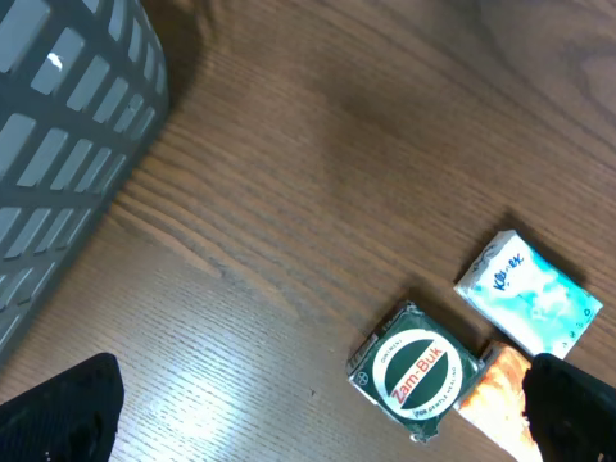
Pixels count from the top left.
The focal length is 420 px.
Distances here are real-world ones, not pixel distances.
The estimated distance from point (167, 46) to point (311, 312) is 20.9 cm.
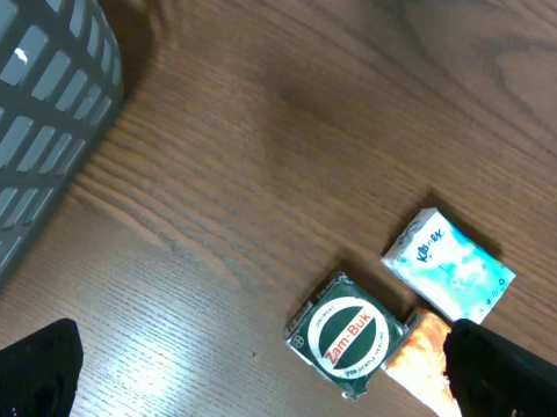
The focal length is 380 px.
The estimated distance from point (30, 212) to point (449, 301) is 28.7 cm.
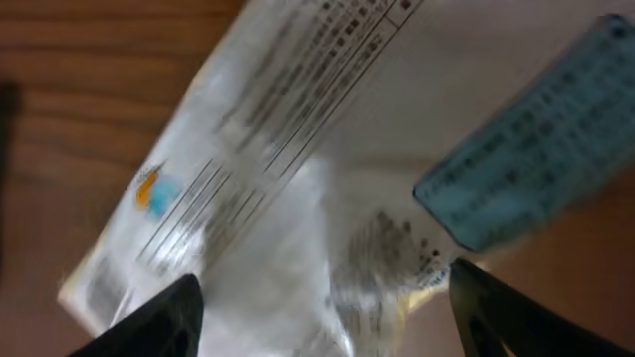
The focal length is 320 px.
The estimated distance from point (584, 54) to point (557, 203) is 5.4 cm.
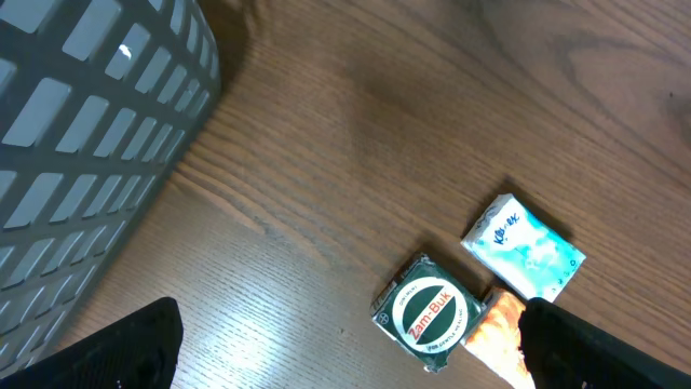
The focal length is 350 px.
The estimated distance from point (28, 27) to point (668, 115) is 41.3 cm.
